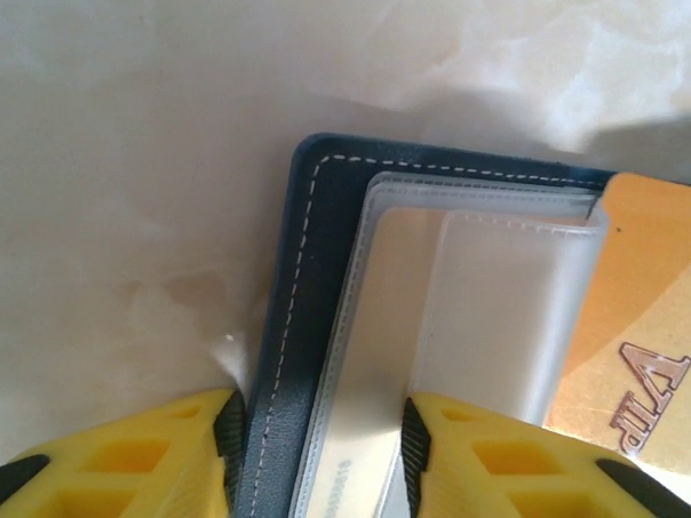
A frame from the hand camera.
Measured against the claw, the orange-yellow card near column 624, row 398 lies right.
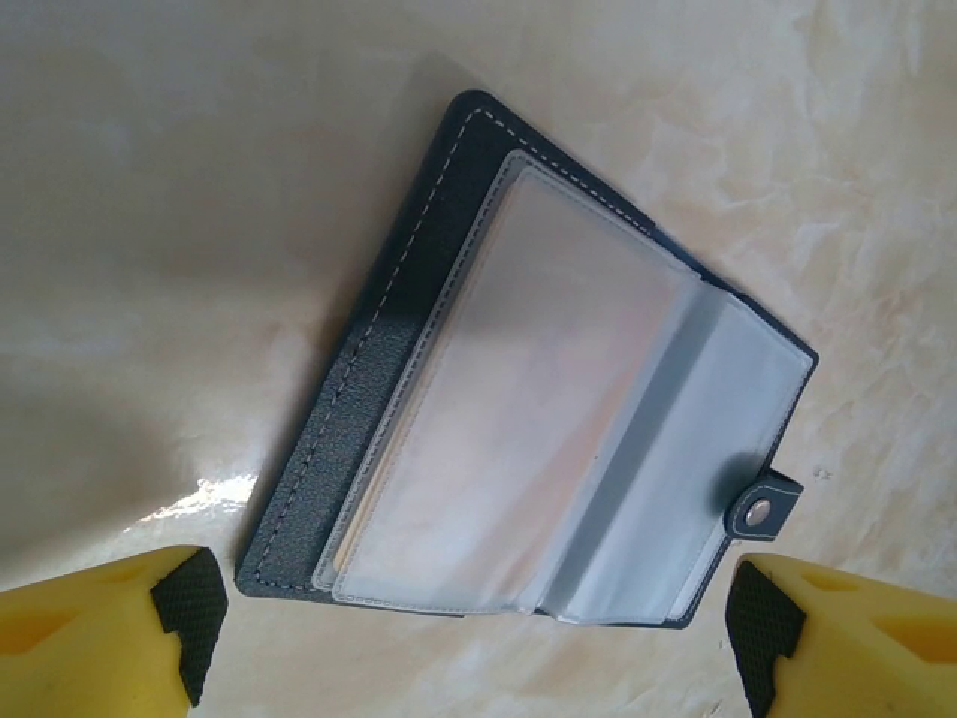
Measured against the claw, the card holder near column 361, row 512 lies left.
